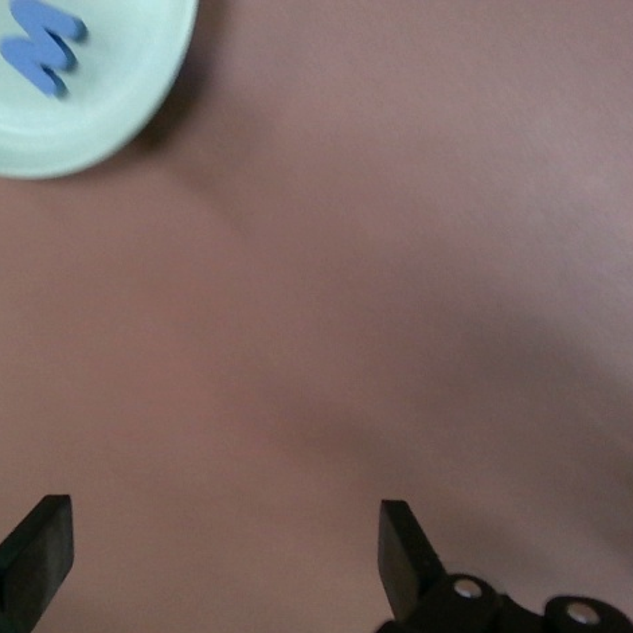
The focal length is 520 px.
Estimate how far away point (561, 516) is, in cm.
36.6
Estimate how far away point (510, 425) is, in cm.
33.2
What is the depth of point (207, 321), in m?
0.325
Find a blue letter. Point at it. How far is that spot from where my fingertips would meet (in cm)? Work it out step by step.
Where the fingertips would meet: at (226, 525), depth ≈ 16.4 cm
Blue letter: at (40, 45), depth ≈ 24.5 cm
Forward = object depth − fingertip depth = 24.5 − 16.4 = 8.1 cm
Right of the fingertips ≈ -9.3 cm
Down from the fingertips ≈ -19.6 cm
Total distance = √(forward² + right² + down²) = √(8.1² + (-9.3)² + (-19.6)²) = 23.2 cm
